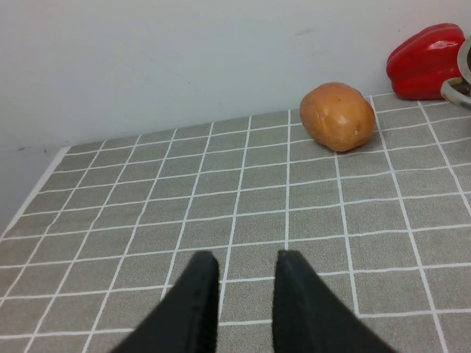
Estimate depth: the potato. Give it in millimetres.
457 mm
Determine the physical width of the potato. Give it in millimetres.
63 mm
